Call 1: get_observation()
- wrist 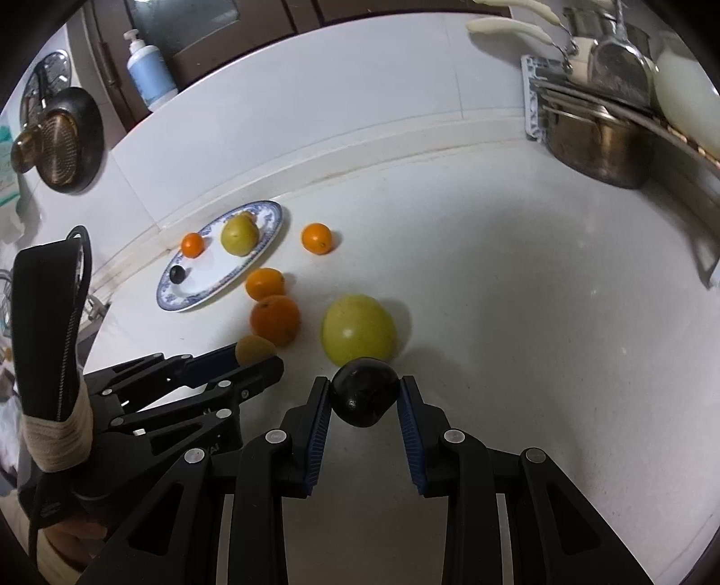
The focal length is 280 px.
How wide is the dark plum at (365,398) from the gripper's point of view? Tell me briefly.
The dark plum at (365,398): about 3.1 centimeters.
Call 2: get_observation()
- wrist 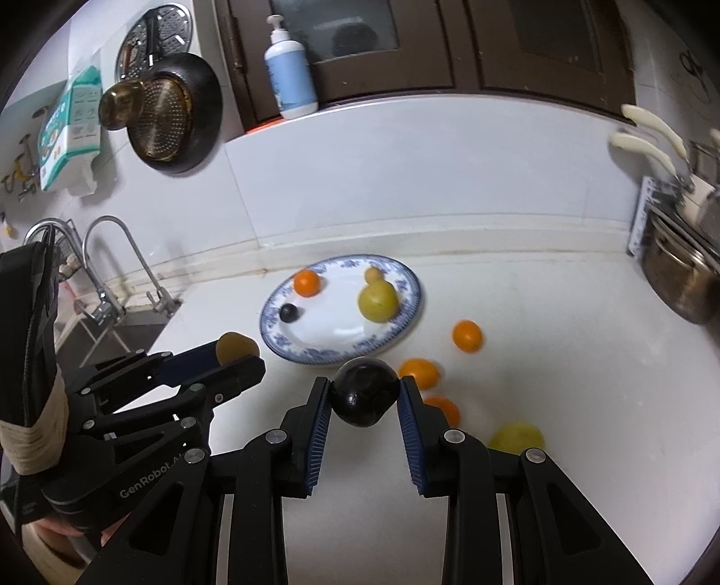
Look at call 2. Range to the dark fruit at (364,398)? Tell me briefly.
10.7 centimeters.
